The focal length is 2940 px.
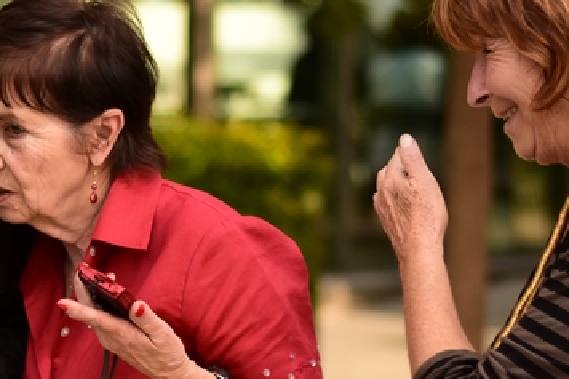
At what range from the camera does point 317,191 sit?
1465 centimetres

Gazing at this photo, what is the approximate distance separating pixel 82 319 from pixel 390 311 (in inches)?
699

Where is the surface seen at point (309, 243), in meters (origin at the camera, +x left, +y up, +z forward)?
(-0.12, -0.27, 14.67)

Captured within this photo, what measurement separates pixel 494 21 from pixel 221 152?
9.75 meters

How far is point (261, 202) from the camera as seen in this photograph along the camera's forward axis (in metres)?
14.1

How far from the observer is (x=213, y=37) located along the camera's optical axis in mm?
20698

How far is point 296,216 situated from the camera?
14364mm

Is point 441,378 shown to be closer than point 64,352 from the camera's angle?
Yes

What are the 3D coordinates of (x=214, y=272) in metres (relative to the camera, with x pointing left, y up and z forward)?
(0.12, -0.14, 4.89)

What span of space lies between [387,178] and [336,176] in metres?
18.1

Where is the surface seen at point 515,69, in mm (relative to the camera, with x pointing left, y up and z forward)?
(-335, 174, 4285)

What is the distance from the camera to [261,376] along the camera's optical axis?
4.82 m

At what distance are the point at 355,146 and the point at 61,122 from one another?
18.0m

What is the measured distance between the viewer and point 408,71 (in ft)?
77.3

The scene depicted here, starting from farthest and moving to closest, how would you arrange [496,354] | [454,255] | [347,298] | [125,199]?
1. [347,298]
2. [454,255]
3. [125,199]
4. [496,354]

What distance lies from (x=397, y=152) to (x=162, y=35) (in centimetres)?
1578

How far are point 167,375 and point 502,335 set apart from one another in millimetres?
569

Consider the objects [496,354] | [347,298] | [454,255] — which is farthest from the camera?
[347,298]

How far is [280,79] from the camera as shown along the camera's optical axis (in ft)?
72.3

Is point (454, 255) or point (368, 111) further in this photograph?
point (368, 111)

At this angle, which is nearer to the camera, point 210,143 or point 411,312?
point 411,312

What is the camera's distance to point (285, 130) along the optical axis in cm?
1495

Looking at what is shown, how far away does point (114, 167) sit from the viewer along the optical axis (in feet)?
16.7
